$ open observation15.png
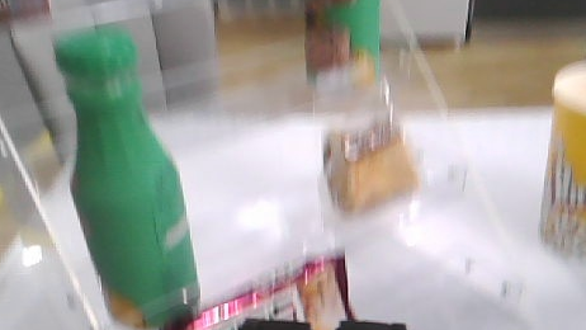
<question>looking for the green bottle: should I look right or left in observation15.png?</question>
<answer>Left</answer>
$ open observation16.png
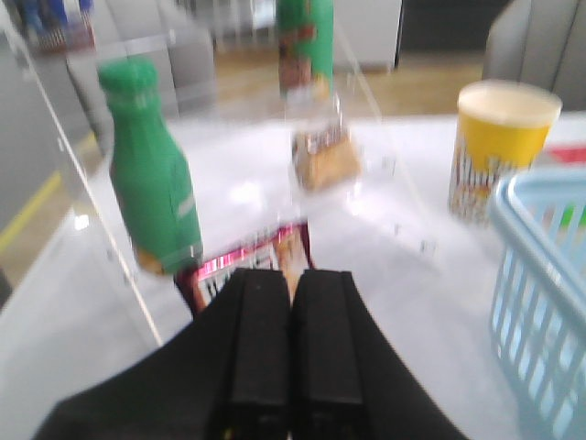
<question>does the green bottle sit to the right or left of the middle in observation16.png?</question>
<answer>Left</answer>
